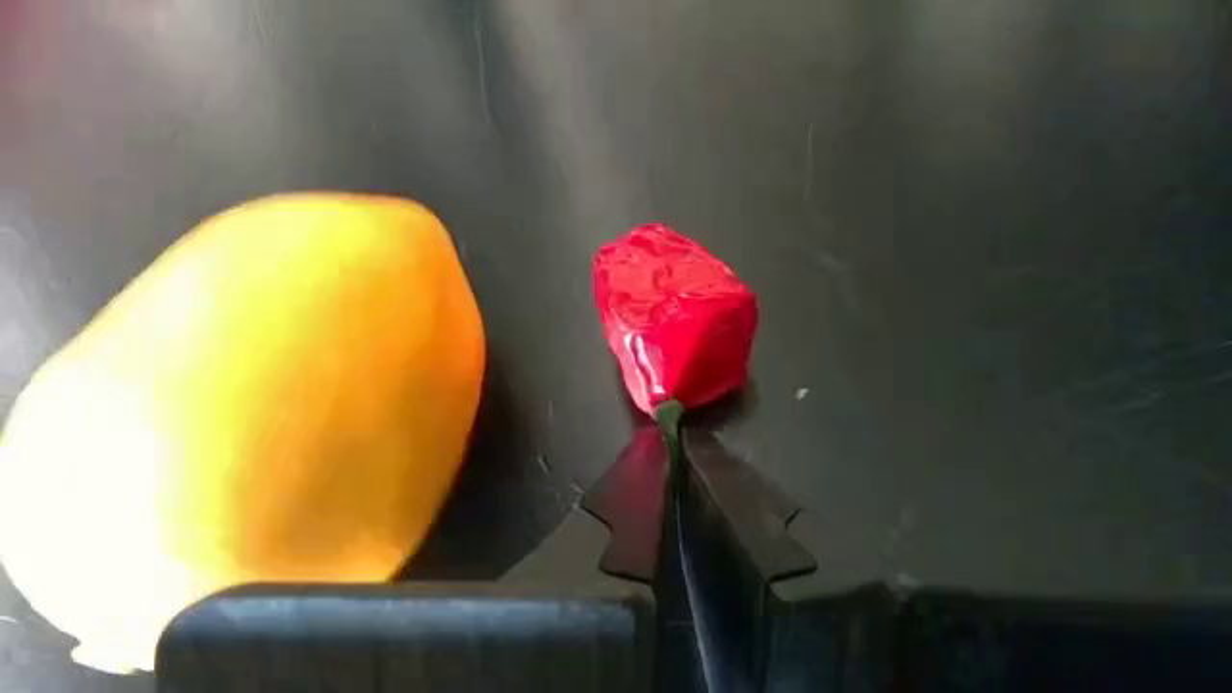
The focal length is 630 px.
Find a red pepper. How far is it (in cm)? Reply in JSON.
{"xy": [678, 307], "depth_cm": 10.6}
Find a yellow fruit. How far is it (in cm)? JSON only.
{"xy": [237, 430], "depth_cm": 7.8}
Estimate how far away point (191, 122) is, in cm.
19.1
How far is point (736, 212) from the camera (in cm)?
14.3
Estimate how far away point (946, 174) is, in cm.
13.9
